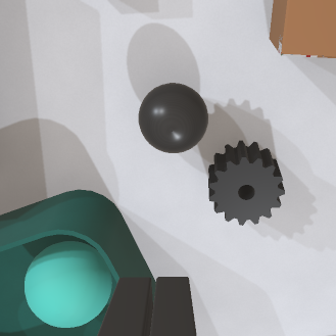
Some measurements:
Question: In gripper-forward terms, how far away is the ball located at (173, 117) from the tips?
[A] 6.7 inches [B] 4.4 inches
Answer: [B]

